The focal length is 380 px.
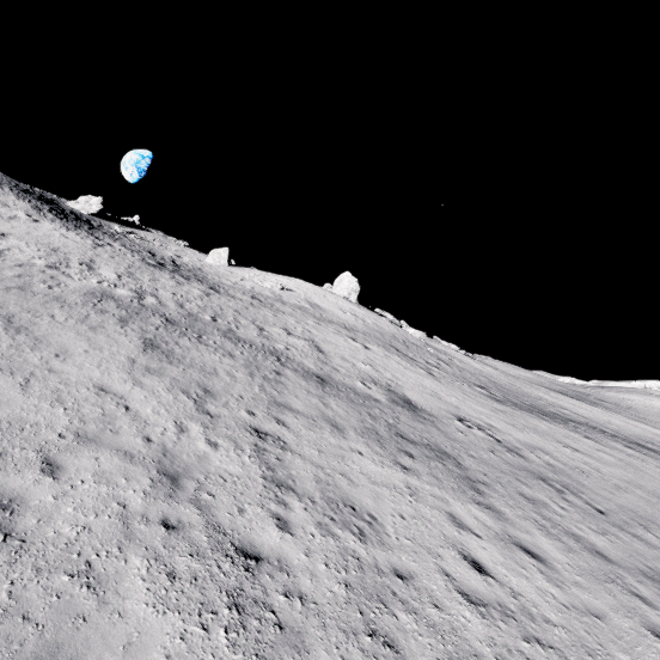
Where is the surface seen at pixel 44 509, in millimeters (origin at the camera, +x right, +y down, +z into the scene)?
(-4227, 2663, 5595)

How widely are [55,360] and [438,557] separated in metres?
10.4

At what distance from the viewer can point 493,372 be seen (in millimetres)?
41027

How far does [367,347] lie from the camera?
87.8 feet

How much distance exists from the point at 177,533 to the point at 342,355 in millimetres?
15935

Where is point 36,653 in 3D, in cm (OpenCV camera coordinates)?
(-303, 333, 394)

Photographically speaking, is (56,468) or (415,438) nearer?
(56,468)

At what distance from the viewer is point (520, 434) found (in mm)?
18284

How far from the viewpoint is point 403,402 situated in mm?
17034

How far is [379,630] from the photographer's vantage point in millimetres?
5750

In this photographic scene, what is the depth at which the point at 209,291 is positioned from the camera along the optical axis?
26693 mm

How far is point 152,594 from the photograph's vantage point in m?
4.99

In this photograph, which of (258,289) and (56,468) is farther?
(258,289)

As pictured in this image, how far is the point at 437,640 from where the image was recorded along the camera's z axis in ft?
19.5

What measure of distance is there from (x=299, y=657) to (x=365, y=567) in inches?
85.8

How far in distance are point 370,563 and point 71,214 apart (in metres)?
41.3

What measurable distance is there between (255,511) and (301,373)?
29.7 ft

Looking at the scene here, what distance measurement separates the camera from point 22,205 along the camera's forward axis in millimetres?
29751

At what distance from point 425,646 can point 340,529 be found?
232 centimetres

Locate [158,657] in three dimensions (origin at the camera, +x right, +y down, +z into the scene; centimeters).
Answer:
(-193, 367, 434)

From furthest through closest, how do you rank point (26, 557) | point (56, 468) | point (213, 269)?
1. point (213, 269)
2. point (56, 468)
3. point (26, 557)

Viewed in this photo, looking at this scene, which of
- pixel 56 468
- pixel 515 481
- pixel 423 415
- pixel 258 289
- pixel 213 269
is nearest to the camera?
pixel 56 468

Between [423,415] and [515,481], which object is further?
[423,415]
